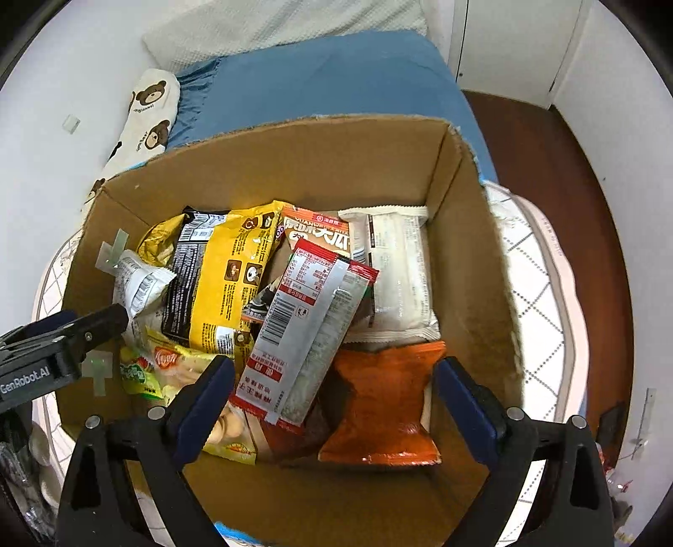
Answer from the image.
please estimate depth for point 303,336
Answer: 17.4 cm.
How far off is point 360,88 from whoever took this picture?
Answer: The camera is 72.0 cm from point 360,88.
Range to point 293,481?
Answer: The camera is 16.0 cm from point 293,481.
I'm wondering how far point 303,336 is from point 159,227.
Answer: Around 18.7 cm, point to point.
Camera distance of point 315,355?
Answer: Looks like 17.3 cm.
